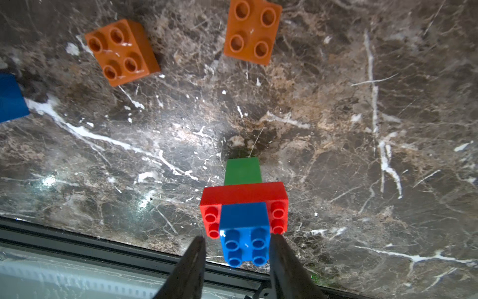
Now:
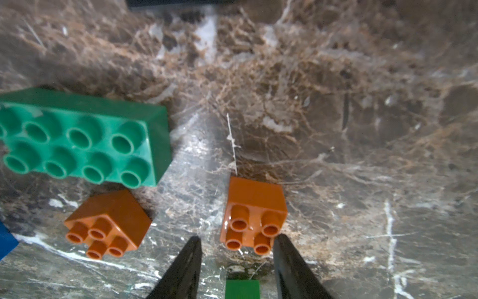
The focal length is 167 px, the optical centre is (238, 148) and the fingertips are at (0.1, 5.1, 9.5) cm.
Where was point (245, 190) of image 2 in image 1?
out of view
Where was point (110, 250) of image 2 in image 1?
[126, 62]
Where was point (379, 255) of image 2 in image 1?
[364, 111]
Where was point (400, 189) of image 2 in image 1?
[376, 17]
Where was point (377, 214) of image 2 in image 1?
[358, 51]
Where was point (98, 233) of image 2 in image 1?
[116, 37]
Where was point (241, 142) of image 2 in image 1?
out of view
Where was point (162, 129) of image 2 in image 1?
out of view
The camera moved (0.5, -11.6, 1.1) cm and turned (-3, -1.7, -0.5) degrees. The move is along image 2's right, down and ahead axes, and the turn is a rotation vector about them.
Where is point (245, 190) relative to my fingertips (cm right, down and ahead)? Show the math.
In image 1: out of view, so can't triangulate
Estimated depth ≈ 9.1 cm
Right of the camera ≈ 0.4 cm
Down from the camera ≈ 2.1 cm
Offset = (right, down, depth) − fingertips = (0.4, 2.1, 9.1) − (0.1, 5.1, 9.5) = (0.3, -3.0, -0.4) cm
Would the fingertips close on that exact spot? no
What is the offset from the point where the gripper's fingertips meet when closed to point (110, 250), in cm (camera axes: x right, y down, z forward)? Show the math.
In image 1: (126, 62)
Lens distortion: small
Without the rotation = (126, 62) rotated by (3, 1.7, 0.5) degrees = (131, 51)
Parallax in y = 51 − 250 = -199 px
Pixels from centre = 51 − 148 = -97 px
Depth = (focal length × move down − pixels from centre × move ahead) ÷ parallax = (167 × (-11.6) − (-97) × 1.1) ÷ (-199) = (-1937.2 − (-106.7)) ÷ (-199) = -1830.5 ÷ (-199) = 9.2 cm
Right of the camera ≈ -7.1 cm
Down from the camera ≈ 5.2 cm
Offset = (right, down, depth) − fingertips = (-7.1, 5.2, 9.2) − (0.1, 5.1, 9.5) = (-7.2, 0.1, -0.3) cm
Would the fingertips close on that exact spot? no
